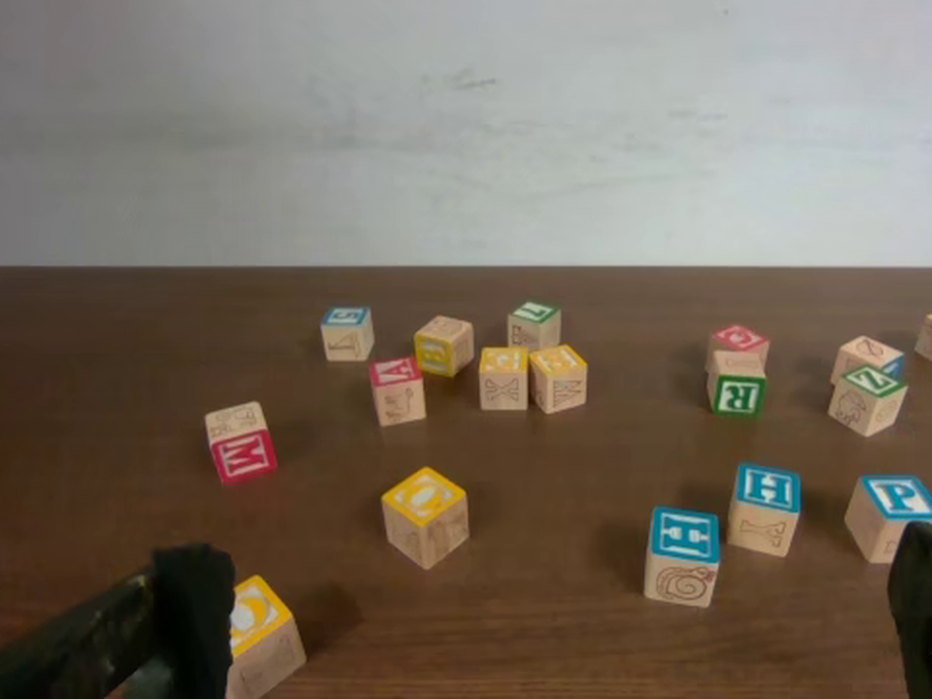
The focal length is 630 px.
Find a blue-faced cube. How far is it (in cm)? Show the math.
Pixel: (894, 501)
Edges: (852, 535), (923, 487)
Span in the image = √((923 - 852)² + (535 - 487)²) = 86 px
Physical span ≈ 4.2 cm
Distance from the camera = focal length · physical span / span in the image = 630 · 4.2 / 86 = 30.8 cm
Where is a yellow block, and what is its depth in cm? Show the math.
Pixel: (428, 494)
Edges: (401, 512), (447, 479)
Span in the image = √((447 - 401)² + (512 - 479)²) = 57 px
Physical span ≈ 2.7 cm
Distance from the camera = focal length · physical span / span in the image = 630 · 2.7 / 57 = 29.8 cm
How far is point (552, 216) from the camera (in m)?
0.603
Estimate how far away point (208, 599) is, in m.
0.083
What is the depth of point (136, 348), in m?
0.483
